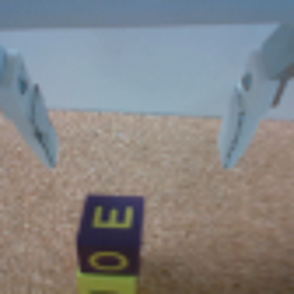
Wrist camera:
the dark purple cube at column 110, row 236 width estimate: 3 cm
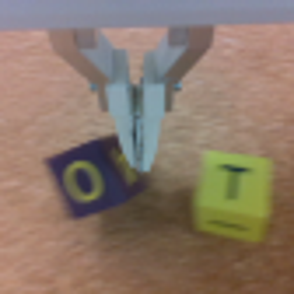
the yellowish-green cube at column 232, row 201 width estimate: 3 cm
